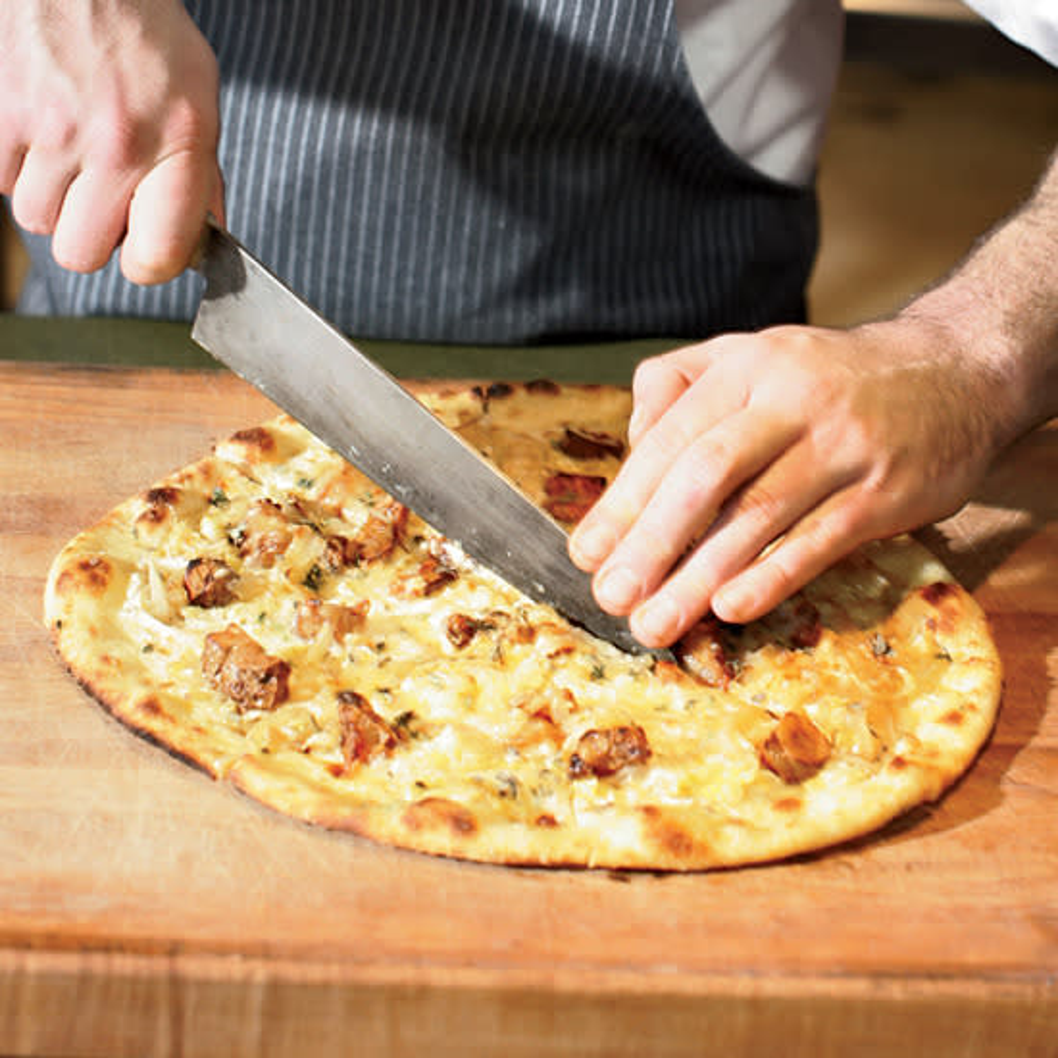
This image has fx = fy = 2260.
real length of the pizza @ (499, 674): 31.5 cm
the chef's knife @ (385, 431) depth value: 78.3 cm
dist the pizza @ (499, 674) to the chef's knife @ (385, 431): 9.6 cm
